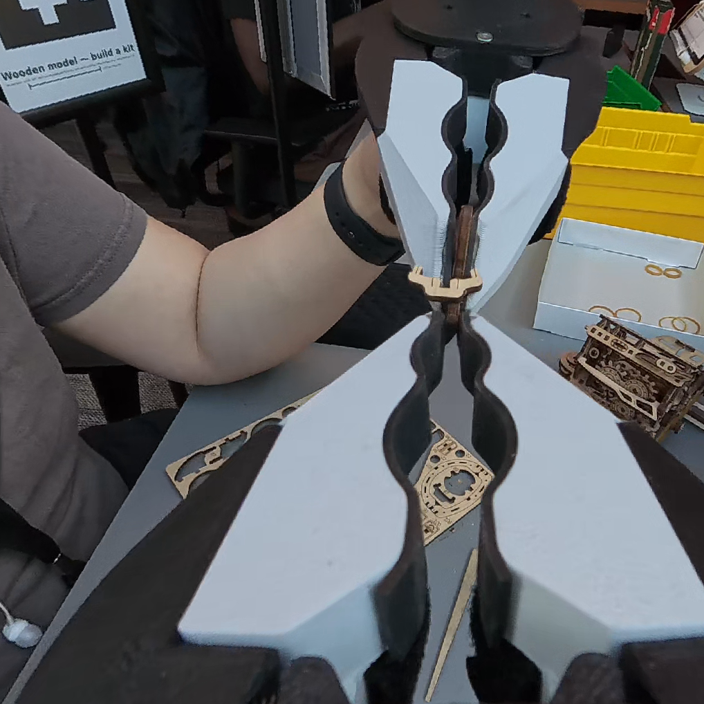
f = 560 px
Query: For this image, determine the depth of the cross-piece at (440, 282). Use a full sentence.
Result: The depth of the cross-piece at (440, 282) is 156 millimeters.
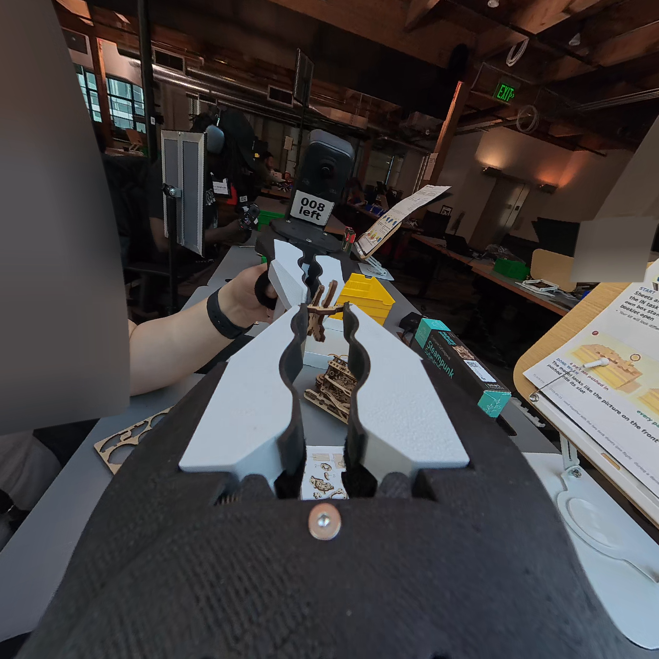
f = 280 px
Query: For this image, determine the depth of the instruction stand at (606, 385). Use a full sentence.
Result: The depth of the instruction stand at (606, 385) is 338 millimeters.
